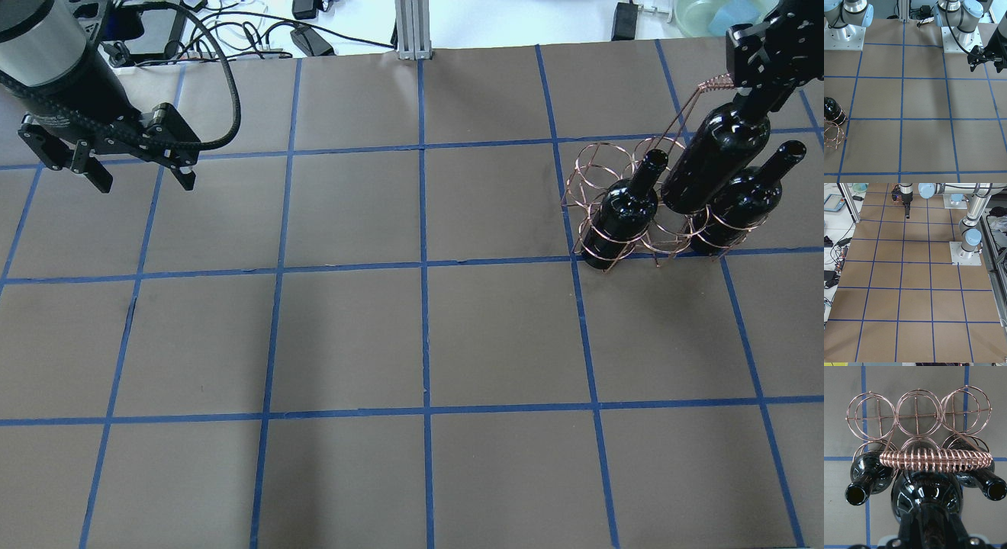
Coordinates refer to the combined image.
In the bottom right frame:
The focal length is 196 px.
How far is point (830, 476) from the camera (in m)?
0.485
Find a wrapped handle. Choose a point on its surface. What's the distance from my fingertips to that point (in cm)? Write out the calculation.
Where the fingertips would meet: pixel (929, 525), depth ≈ 16.0 cm
Wrapped handle: pixel (935, 459), depth ≈ 15.6 cm
Ahead = object depth − fingertip depth = 15.6 − 16.0 = -0.4 cm
Right of the fingertips ≈ 0.4 cm
Down from the fingertips ≈ -5.4 cm
Total distance = √(ahead² + right² + down²) = √((-0.4)² + 0.4² + (-5.4)²) = 5.4 cm
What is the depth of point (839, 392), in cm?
45.1
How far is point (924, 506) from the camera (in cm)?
16.3
